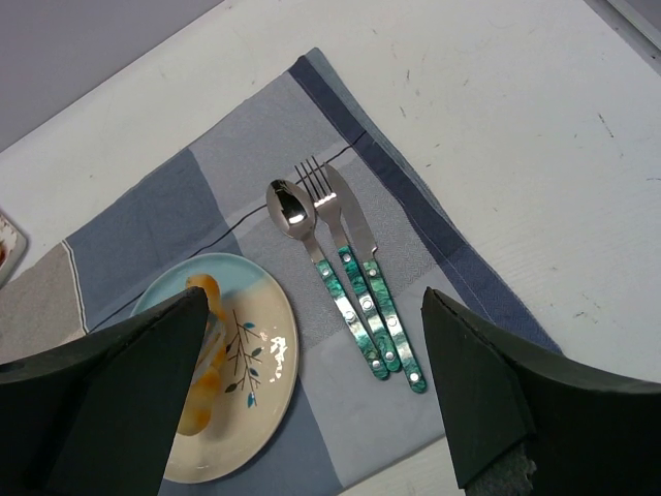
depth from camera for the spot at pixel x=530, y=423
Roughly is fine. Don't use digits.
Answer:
Seven centimetres
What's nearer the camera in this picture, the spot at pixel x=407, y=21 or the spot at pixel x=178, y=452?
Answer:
The spot at pixel x=178, y=452
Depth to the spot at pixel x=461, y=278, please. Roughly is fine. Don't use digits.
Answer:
Thirty-two centimetres
